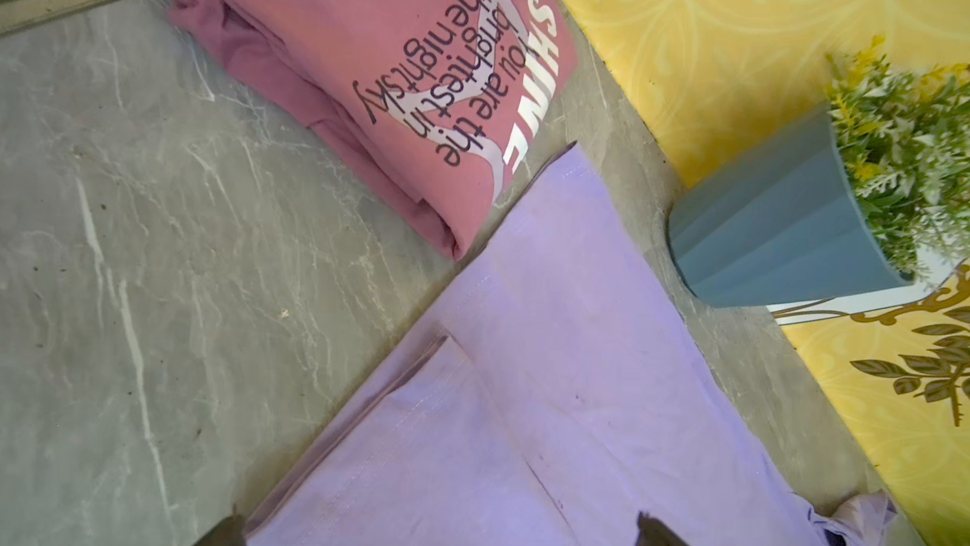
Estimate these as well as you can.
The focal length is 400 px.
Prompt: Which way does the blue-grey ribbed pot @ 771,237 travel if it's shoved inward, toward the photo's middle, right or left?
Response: left

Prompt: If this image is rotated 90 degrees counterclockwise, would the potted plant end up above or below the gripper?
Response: above

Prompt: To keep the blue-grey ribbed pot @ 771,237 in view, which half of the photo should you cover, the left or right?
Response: left

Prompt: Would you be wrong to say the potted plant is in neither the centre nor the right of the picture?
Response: yes

